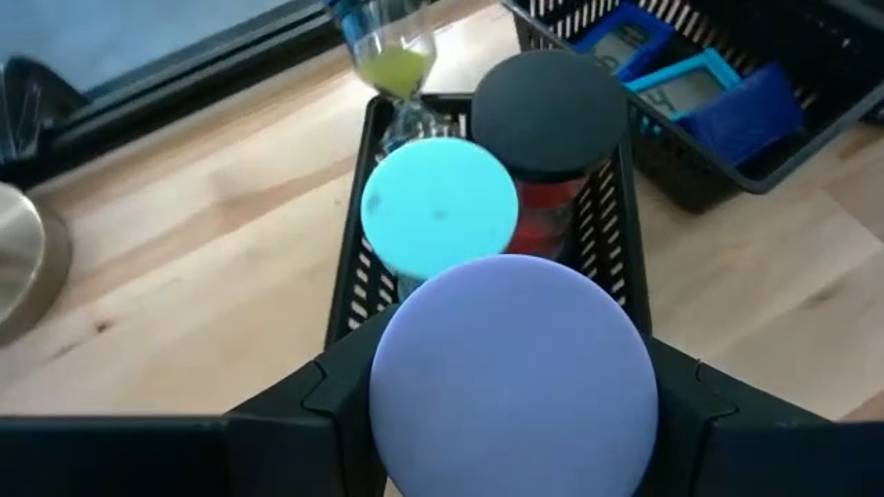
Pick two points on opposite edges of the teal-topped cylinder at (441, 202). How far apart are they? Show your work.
Physical size ≈ 4.4 cm
Edge pixels: (363, 231), (510, 178)
Apparent size = √((510 - 363)² + (231 - 178)²) = 156 px
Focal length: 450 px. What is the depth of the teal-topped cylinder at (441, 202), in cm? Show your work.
Depth = focal length · physical size / apparent size = 450 · 4.4 / 156 = 12.7 cm
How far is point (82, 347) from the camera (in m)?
0.228
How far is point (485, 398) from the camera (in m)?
0.066
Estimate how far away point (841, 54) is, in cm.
20.8
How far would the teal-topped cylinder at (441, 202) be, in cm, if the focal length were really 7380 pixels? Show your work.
Depth = focal length · physical size / apparent size = 7380 · 4.4 / 156 = 208.2 cm
